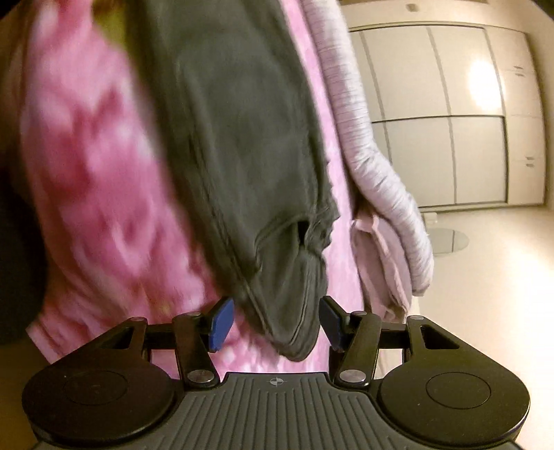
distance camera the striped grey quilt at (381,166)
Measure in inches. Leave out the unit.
34.8
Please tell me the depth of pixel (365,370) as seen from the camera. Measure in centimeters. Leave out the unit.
6.0
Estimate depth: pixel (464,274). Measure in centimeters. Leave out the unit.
139.2
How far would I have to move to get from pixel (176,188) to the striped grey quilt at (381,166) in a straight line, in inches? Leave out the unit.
35.3
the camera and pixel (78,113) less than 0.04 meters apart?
No
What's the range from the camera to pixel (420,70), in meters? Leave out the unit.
1.655
